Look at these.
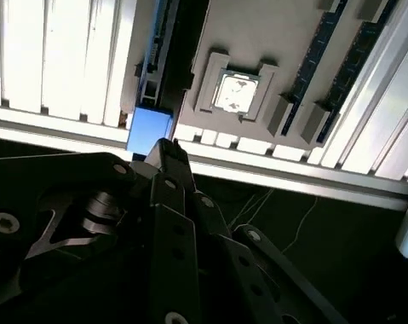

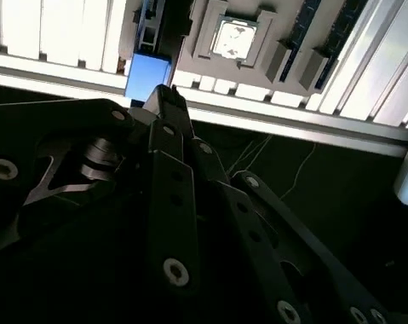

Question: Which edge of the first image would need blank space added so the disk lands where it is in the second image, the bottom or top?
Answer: bottom

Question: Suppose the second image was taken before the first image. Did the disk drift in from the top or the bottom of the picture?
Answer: the top

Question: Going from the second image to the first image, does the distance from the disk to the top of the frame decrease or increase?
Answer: increase

